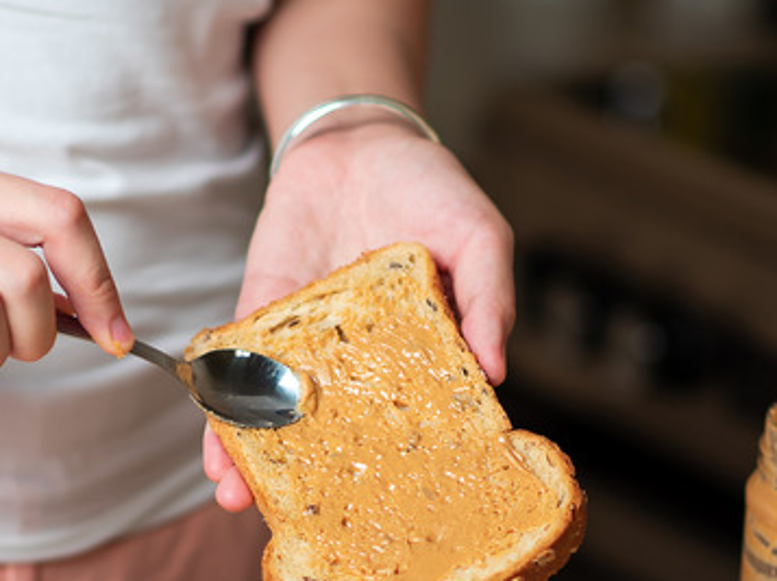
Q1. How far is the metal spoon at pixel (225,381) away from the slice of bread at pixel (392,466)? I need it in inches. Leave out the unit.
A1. 2.6

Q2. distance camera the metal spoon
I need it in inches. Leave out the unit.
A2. 37.7

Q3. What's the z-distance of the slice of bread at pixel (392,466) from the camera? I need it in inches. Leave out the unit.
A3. 36.5

